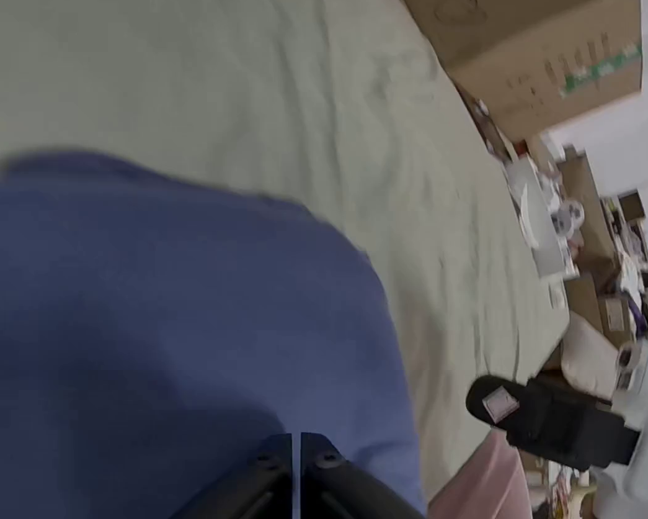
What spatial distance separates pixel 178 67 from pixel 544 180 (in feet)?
2.641

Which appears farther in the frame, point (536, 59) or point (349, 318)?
point (536, 59)

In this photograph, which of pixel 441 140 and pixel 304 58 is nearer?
pixel 304 58

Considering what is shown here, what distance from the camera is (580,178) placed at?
4.390ft

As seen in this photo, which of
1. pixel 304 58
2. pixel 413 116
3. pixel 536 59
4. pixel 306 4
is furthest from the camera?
pixel 536 59

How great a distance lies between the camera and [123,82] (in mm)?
147

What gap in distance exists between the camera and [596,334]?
1.046m

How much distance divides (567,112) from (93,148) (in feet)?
3.679

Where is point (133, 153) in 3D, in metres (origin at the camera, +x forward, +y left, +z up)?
(0.142, 0.086, 0.051)

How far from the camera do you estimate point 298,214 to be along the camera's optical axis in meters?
0.196

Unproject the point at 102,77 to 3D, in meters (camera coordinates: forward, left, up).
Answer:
(0.140, 0.108, 0.094)

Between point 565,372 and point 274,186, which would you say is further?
point 565,372

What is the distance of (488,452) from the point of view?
0.979ft

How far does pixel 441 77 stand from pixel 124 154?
2.035 ft

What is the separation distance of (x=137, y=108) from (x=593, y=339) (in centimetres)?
143.4

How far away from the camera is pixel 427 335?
26.5 centimetres

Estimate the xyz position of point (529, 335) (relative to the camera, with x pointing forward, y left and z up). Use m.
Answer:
(0.491, -0.326, -0.112)

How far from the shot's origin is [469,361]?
1.017 ft

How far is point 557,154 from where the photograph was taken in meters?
1.403

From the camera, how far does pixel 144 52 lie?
0.162 metres

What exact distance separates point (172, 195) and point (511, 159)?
35.66 inches

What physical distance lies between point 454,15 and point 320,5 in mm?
487

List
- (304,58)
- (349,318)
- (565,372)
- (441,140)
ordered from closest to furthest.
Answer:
(349,318)
(304,58)
(441,140)
(565,372)
